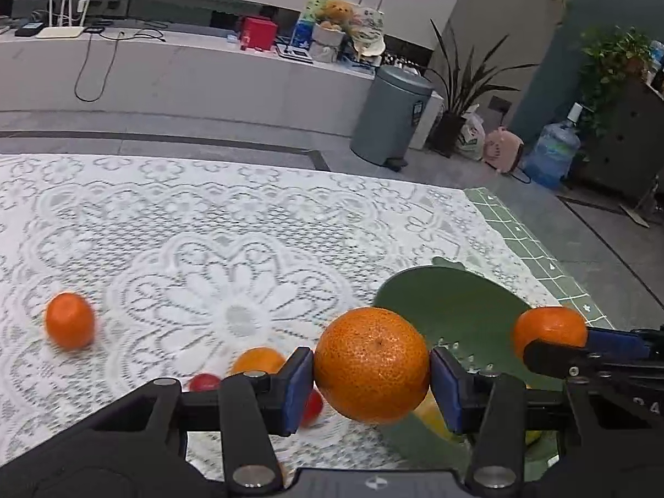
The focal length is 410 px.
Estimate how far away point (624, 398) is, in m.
0.082
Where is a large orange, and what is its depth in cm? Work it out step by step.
Pixel: (372, 357)
Endpoints: (314, 365), (428, 365)
Span in the image = 428 - 314 = 114 px
True span ~ 4.0 cm
Distance from the camera = focal length * true span / span in the image = 410 * 4.0 / 114 = 14.4 cm
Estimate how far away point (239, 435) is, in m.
0.073
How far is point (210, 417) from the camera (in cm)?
9.1
